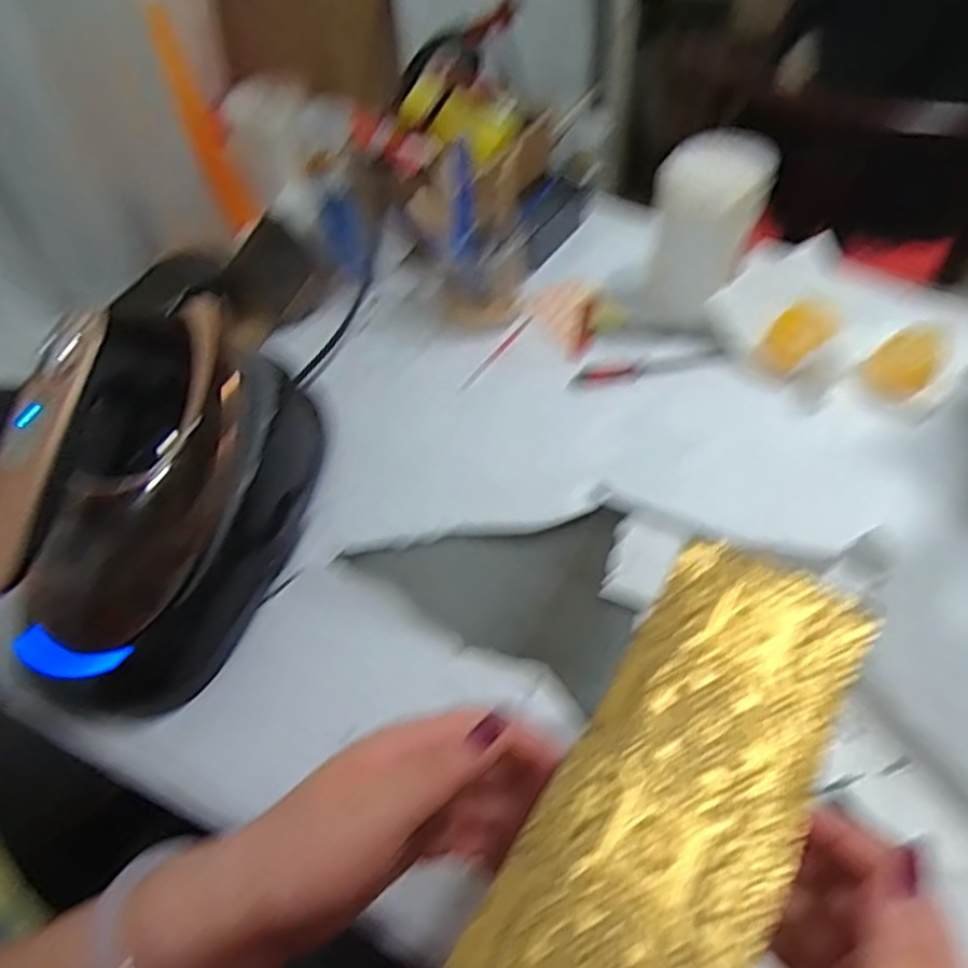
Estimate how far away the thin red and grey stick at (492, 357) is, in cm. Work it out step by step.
Opposite edges: (527, 316), (466, 389)
Physical size ≈ 9.2 cm
Size in the image = √((527 - 466)² + (389 - 316)²) = 95 px
Focal length ≈ 720 px
Distance from the camera = focal length · physical size / size in the image = 720 · 9.2 / 95 = 69.7 cm
